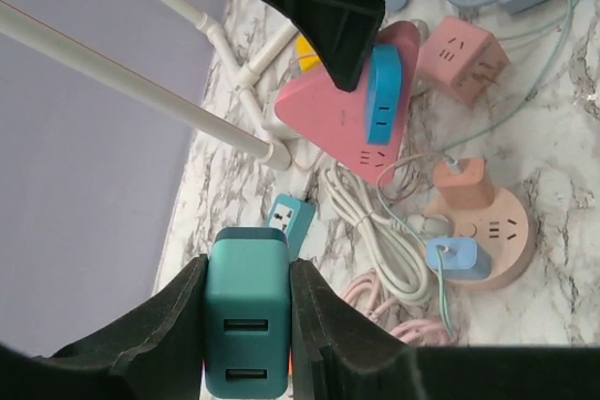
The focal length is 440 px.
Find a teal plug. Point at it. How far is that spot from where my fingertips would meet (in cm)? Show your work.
Where the fingertips would meet: at (254, 270), depth: about 14.9 cm
Teal plug: at (249, 299), depth: about 12.2 cm
Ahead = object depth - fingertip depth = 12.2 - 14.9 = -2.7 cm
Right of the fingertips: about 0.0 cm
Down from the fingertips: about 0.5 cm
Total distance = sqrt(ahead^2 + right^2 + down^2) = sqrt((-2.7)^2 + 0.0^2 + 0.5^2) = 2.7 cm
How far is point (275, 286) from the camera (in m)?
0.125
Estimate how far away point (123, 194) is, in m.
0.761
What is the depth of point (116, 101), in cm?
74.2
